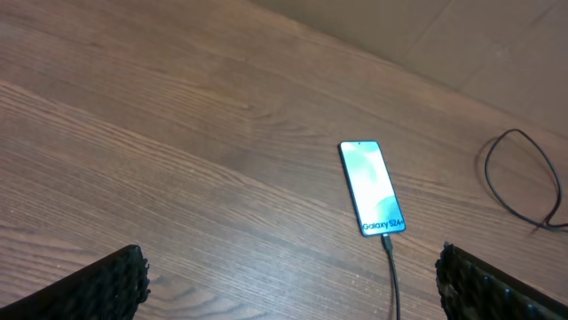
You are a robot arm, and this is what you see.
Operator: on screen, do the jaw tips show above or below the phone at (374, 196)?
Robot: below
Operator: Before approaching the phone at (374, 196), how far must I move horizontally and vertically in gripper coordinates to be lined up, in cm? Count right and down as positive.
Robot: [14.0, 17.7]
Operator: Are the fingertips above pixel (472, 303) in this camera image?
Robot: yes
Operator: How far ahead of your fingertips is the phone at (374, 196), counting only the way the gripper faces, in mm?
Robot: 311
